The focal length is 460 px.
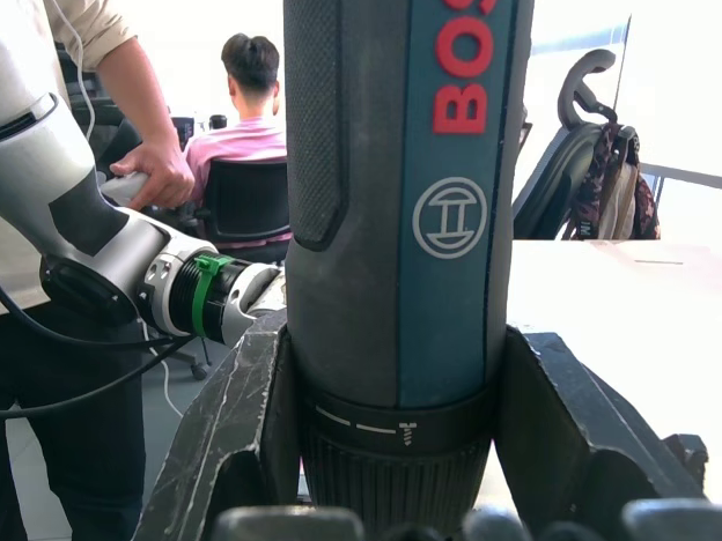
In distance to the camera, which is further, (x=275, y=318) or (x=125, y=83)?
(x=125, y=83)

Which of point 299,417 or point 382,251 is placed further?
point 299,417

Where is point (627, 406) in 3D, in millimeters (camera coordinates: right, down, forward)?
(37, 19, 63)

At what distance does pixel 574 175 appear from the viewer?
91.7 centimetres

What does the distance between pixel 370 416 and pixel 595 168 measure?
99.8 cm

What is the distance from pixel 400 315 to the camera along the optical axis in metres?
0.066

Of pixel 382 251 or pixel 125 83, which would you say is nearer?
pixel 382 251

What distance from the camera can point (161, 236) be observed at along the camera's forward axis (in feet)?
0.966

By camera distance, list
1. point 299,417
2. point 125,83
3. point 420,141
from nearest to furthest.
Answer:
point 420,141, point 299,417, point 125,83

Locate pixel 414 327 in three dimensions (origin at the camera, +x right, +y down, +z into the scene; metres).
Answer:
(0.008, 0.008, 0.067)

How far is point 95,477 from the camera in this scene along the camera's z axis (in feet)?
2.440

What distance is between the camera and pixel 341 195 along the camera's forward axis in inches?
2.48

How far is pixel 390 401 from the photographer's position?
71 mm

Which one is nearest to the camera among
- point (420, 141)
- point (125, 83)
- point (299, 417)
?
point (420, 141)

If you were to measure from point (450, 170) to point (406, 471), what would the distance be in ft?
0.163

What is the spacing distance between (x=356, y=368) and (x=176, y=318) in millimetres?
238

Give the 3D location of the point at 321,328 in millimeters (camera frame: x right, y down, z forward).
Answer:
(-6, 9, 71)

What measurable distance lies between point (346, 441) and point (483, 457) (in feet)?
0.089

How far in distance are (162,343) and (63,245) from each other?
0.289 feet

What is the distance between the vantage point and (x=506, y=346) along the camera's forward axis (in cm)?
8.0

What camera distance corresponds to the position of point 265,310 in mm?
264

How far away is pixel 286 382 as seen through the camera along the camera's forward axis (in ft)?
0.244
